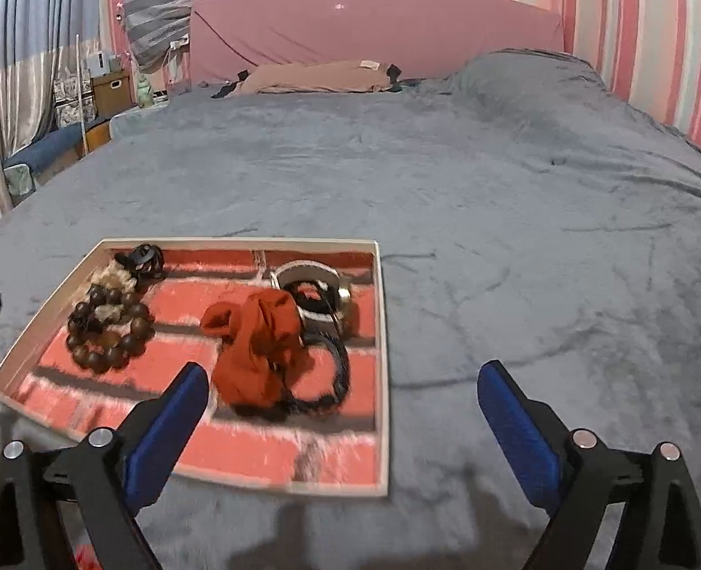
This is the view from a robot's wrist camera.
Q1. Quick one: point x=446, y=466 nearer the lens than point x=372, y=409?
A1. Yes

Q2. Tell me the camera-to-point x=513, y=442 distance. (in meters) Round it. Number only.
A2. 0.08

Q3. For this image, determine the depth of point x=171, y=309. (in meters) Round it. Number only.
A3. 0.31

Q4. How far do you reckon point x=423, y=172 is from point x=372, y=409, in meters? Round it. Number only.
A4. 0.45

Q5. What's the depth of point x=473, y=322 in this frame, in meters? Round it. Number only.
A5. 0.30

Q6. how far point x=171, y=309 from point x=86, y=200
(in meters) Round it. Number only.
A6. 0.43

